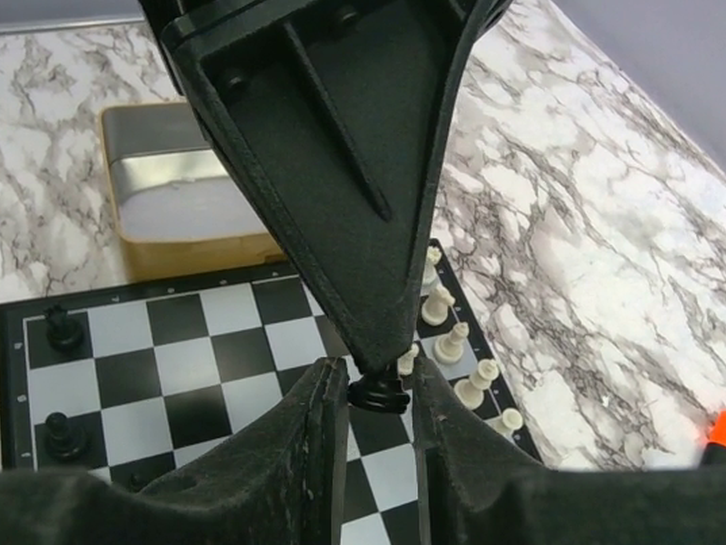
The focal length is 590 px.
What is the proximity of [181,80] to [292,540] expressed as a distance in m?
0.095

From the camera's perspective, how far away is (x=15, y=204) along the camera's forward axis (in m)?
0.397

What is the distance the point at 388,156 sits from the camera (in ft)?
0.448

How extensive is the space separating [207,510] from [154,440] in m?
0.282

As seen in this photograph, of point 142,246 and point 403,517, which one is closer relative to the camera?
point 403,517

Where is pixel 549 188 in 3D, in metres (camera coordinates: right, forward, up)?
(0.167, 0.519, 0.075)

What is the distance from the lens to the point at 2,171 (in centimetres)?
41.0

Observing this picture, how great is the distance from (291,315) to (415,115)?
25.0cm

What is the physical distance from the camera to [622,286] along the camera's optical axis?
1.542 feet

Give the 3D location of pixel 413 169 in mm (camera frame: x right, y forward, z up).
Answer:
(12, 138, 24)

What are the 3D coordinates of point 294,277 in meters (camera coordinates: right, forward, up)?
(-0.044, 0.389, -0.004)

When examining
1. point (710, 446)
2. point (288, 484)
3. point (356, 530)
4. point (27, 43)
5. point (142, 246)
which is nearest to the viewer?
point (288, 484)

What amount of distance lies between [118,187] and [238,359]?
16.1 cm

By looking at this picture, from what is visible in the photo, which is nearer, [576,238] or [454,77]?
[454,77]

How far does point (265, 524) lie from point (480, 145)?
492 millimetres

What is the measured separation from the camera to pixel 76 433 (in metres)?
0.304

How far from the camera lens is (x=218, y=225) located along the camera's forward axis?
417 millimetres

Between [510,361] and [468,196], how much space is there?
0.500 feet

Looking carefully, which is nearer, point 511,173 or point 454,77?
point 454,77

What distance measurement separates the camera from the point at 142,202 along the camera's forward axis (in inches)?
16.34

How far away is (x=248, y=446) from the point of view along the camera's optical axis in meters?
0.089

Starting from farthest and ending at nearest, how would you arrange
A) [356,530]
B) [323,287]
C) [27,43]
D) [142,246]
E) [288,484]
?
[27,43], [142,246], [356,530], [323,287], [288,484]

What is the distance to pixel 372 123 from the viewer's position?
0.445ft
